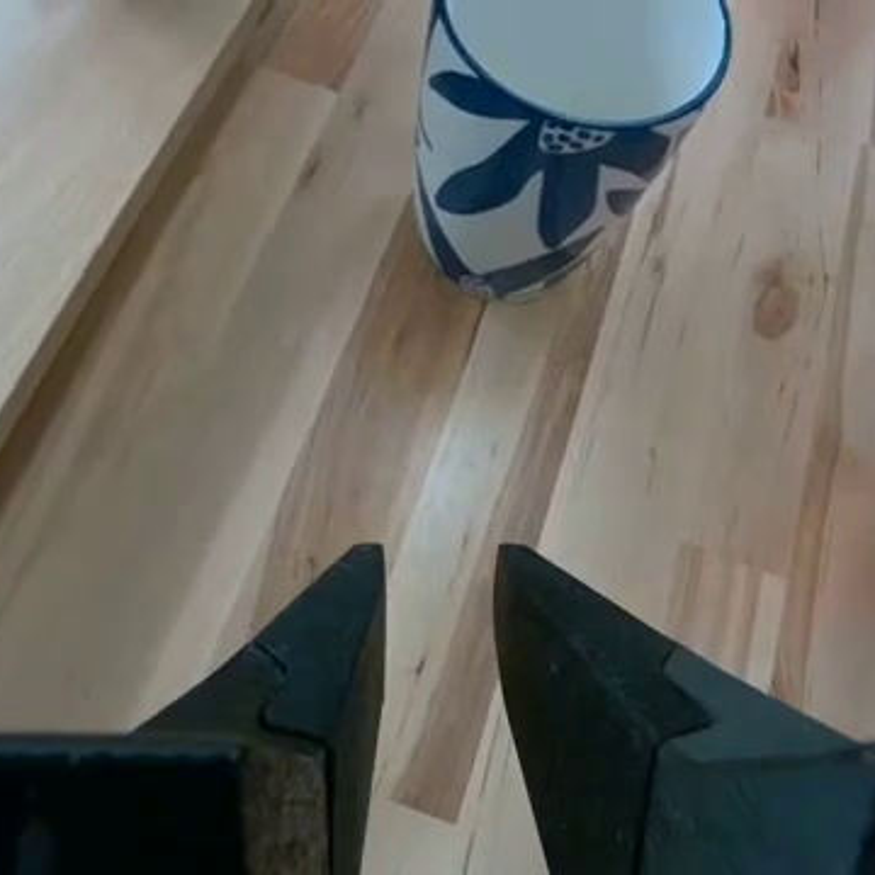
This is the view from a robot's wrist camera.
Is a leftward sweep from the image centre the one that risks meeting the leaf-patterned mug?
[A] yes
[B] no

[B] no

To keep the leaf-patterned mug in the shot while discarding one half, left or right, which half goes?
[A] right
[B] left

[B] left

